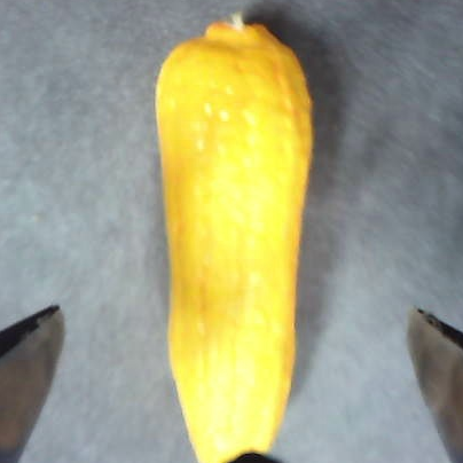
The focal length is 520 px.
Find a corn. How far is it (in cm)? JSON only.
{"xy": [234, 235], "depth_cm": 13.0}
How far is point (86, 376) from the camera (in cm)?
18.7
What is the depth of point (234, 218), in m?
0.129
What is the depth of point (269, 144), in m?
0.124
